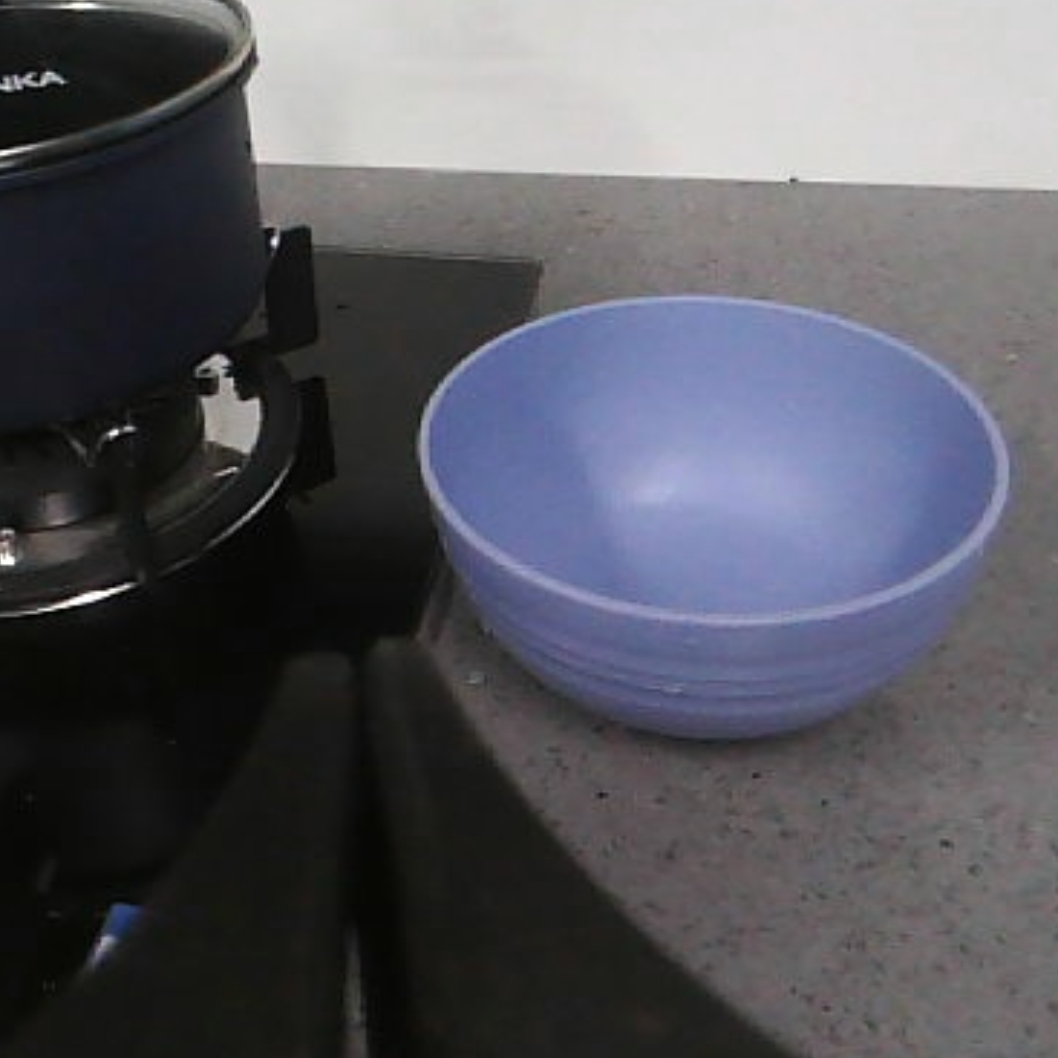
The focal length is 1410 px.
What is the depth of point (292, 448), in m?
0.491
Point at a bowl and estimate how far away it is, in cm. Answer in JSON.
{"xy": [716, 511], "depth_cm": 43.6}
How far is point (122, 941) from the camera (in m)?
0.074
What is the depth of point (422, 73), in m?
0.685
